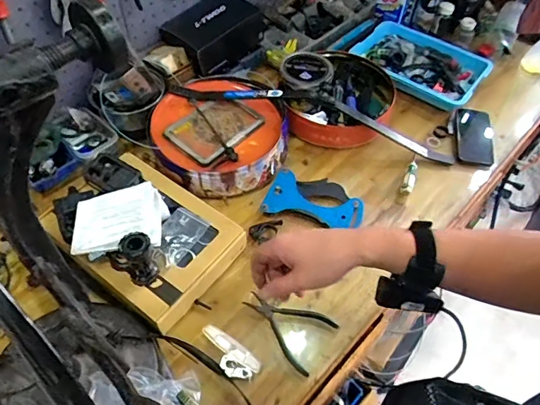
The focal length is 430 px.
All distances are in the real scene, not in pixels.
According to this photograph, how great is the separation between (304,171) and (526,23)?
0.912m

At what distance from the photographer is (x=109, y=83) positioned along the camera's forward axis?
3.013 feet

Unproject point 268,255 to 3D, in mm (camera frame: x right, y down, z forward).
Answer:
(-2, 61, 499)

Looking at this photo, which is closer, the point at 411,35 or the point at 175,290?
the point at 175,290

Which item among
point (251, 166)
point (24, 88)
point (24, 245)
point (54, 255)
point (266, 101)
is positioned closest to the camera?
point (24, 88)

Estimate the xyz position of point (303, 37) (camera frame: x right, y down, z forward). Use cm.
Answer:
(9.3, -45.5, 119.7)

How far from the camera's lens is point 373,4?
4.184ft

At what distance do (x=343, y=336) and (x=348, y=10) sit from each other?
970mm

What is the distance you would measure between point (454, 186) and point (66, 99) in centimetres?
87.5

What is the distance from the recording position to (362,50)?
4.044 ft

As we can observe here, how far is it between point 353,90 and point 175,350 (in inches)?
31.20

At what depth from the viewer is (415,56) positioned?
1189 millimetres

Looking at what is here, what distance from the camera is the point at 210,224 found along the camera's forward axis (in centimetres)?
79.1

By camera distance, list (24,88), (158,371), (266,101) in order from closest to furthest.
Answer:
(24,88)
(158,371)
(266,101)

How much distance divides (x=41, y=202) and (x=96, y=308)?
0.314 meters

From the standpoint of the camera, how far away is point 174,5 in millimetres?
1024

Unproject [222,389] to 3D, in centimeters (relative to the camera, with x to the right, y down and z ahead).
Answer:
(-7.3, 29.1, 67.7)

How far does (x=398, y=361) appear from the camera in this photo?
1.090 m

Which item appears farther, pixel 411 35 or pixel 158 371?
pixel 411 35

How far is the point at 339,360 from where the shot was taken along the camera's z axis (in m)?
0.714

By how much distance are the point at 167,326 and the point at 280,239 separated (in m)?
0.308

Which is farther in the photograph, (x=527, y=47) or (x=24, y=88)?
(x=527, y=47)

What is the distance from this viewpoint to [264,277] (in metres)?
0.531
